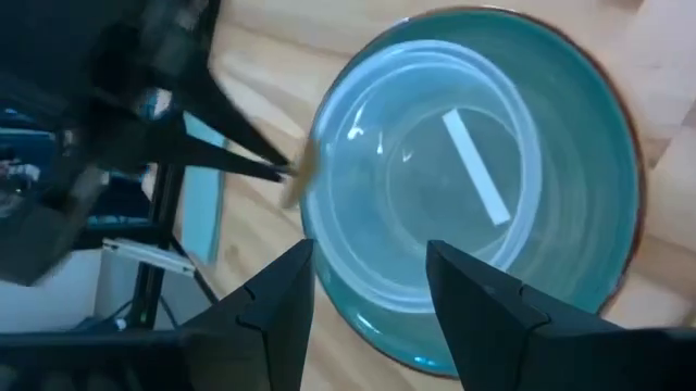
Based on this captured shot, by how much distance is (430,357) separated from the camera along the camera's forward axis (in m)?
0.263

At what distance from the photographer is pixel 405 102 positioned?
0.274m

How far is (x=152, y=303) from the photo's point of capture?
26.87 inches

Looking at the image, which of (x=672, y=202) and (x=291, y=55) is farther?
(x=291, y=55)

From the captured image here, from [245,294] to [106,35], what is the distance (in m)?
0.138

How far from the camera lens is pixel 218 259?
0.522m

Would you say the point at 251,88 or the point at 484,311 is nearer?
the point at 484,311

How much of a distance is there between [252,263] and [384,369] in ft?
0.733

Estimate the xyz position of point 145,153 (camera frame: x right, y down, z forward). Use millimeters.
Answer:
(-88, -19, 154)

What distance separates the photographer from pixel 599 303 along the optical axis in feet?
0.630

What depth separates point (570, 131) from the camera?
209 mm

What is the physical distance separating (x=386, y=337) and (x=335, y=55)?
271mm

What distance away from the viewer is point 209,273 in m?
0.540

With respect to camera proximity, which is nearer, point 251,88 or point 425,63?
point 425,63

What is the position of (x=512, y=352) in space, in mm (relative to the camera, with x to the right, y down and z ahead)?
(31, 29, 65)

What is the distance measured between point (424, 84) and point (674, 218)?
0.537 feet

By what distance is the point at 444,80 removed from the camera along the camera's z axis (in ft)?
0.840
